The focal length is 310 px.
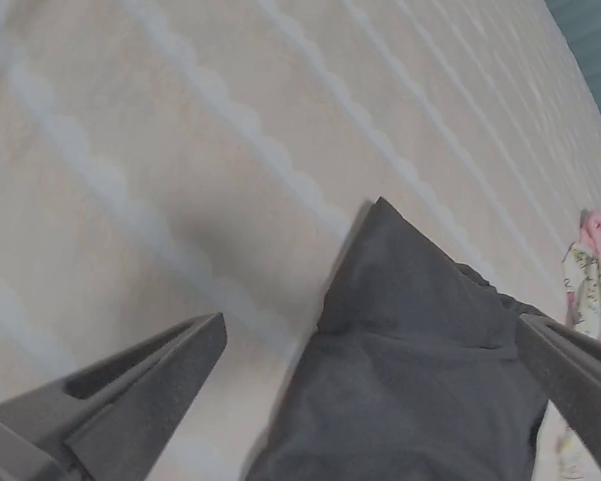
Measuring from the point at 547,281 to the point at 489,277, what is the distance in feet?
0.546

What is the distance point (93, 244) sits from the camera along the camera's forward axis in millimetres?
140

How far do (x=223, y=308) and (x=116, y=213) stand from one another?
2.76 inches

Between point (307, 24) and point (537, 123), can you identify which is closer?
point (307, 24)

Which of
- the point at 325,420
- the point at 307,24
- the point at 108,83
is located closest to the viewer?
the point at 108,83

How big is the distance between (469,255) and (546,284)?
200 millimetres

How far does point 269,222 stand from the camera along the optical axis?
181mm

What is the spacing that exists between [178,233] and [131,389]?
104mm

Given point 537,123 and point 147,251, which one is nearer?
point 147,251

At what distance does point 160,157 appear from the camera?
154mm

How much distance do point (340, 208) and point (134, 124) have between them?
13.1cm

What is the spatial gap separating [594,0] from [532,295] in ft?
4.665

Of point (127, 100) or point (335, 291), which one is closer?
point (127, 100)

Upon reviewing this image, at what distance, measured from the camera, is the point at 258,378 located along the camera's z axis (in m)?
0.171

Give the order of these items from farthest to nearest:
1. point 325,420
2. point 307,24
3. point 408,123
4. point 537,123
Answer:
point 537,123
point 408,123
point 307,24
point 325,420

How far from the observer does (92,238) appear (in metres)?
0.140

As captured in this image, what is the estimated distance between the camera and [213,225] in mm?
167

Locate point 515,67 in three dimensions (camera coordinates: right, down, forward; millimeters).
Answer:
(344, -272, 375)

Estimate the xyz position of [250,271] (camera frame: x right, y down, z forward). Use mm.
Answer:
(-27, 17, 175)

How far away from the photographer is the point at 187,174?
161 mm

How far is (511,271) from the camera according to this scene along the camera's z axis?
303 millimetres

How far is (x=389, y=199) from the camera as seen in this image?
223mm

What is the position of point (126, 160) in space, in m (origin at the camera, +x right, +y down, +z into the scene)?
(-0.088, -0.036, 0.147)
